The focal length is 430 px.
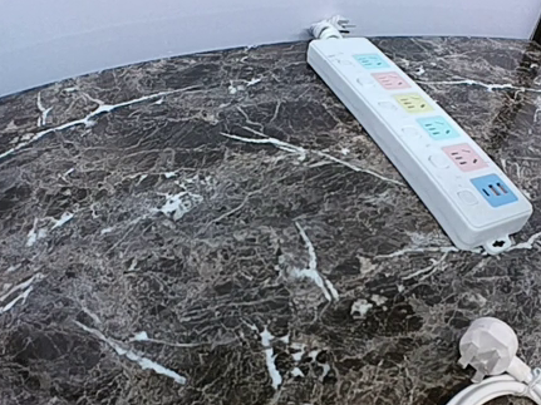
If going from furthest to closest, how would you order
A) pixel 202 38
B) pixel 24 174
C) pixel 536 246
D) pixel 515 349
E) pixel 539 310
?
pixel 202 38
pixel 24 174
pixel 536 246
pixel 539 310
pixel 515 349

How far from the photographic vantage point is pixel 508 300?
0.283 metres

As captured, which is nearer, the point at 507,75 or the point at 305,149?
the point at 305,149

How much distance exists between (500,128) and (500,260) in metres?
0.204

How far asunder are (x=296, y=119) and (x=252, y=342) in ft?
0.767

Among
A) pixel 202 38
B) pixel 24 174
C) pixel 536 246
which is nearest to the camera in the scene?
pixel 536 246

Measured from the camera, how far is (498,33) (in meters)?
0.695

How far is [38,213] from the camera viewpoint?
0.317 metres

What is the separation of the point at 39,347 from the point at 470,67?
599 millimetres

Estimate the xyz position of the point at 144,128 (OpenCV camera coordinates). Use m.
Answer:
(-0.119, -0.071, 0.395)

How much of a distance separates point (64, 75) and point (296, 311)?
416 millimetres

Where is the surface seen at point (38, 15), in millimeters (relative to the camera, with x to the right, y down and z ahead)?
(-269, -219, 420)

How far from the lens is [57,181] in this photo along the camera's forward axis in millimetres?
343

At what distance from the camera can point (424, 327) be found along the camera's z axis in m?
0.267

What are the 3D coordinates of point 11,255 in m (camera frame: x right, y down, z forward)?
(-0.199, 0.036, 0.288)

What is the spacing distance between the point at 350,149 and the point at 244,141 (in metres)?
0.097

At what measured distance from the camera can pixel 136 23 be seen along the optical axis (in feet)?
1.569

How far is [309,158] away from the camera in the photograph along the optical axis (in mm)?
377

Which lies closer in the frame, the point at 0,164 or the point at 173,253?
the point at 173,253

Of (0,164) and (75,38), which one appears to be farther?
(75,38)

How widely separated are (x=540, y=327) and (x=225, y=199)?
0.863 feet

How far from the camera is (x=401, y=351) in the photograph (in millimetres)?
255

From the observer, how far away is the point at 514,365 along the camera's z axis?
222 mm
